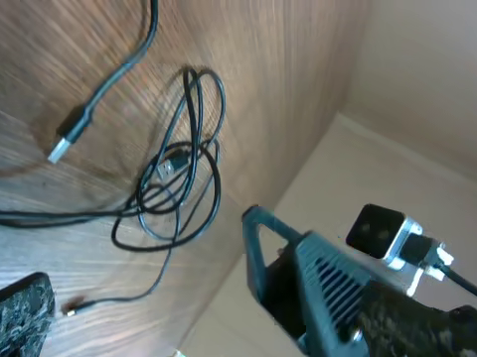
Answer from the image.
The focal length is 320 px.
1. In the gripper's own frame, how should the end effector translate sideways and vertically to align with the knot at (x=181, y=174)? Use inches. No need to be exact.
Left: 1 in; down: 2 in
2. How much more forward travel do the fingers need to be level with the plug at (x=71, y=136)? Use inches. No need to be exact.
3 in
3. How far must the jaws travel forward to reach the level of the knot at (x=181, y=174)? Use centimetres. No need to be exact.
20 cm
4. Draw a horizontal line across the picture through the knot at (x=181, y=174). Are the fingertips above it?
No
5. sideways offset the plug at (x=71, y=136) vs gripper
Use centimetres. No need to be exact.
Left: 7 cm
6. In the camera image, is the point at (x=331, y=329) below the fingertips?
Yes
